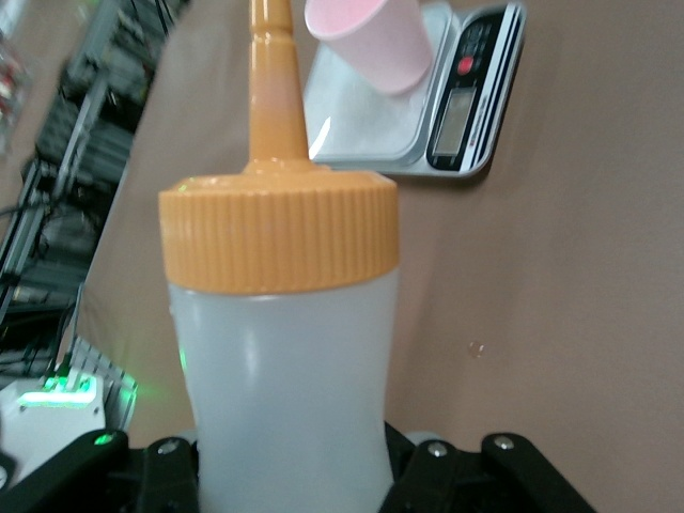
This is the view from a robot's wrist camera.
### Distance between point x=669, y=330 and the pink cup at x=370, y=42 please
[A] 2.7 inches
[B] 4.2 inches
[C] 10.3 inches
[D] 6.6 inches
C

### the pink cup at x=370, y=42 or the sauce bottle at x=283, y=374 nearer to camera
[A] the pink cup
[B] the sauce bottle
B

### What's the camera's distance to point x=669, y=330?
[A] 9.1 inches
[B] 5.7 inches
A

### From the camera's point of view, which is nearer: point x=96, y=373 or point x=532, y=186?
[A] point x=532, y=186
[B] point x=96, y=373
A

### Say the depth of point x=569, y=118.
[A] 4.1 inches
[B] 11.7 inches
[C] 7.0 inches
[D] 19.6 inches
B

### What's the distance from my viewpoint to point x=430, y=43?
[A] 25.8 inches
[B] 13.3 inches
B

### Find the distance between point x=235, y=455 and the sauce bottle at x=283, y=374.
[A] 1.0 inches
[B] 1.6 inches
A

